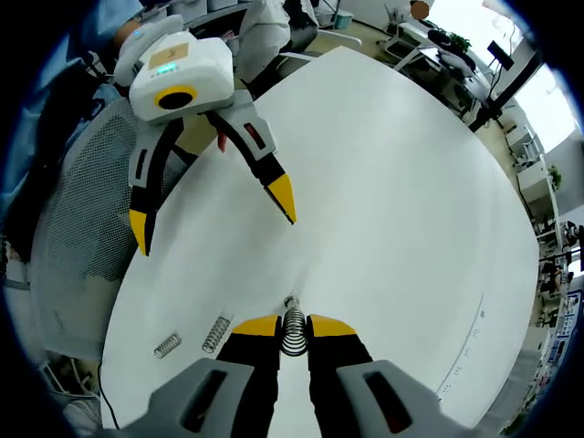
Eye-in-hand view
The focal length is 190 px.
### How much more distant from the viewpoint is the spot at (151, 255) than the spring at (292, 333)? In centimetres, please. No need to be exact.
approx. 10 cm

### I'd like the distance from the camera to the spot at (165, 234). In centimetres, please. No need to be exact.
approx. 21 cm

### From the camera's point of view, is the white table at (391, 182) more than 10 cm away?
yes

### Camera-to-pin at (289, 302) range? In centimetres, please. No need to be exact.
approx. 20 cm

